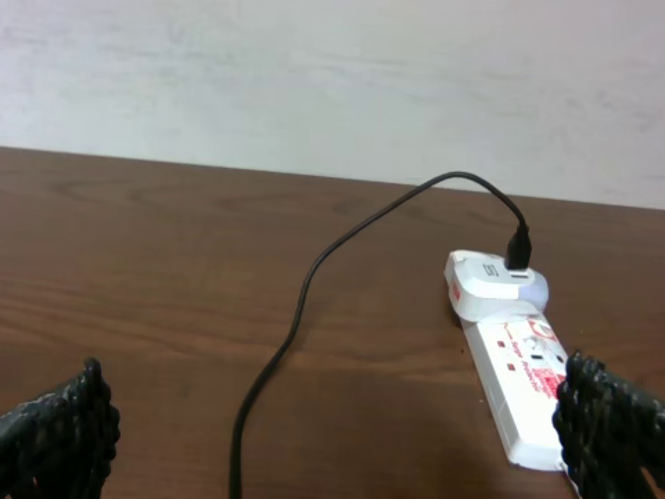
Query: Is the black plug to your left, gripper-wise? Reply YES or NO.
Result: NO
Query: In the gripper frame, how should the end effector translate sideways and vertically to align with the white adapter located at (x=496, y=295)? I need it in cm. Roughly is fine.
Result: 12 centimeters to the right; 10 centimeters down
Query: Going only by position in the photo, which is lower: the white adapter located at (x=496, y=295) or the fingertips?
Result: the fingertips
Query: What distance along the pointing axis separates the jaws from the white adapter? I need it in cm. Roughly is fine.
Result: about 22 centimeters
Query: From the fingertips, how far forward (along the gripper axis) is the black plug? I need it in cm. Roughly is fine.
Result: about 24 centimeters
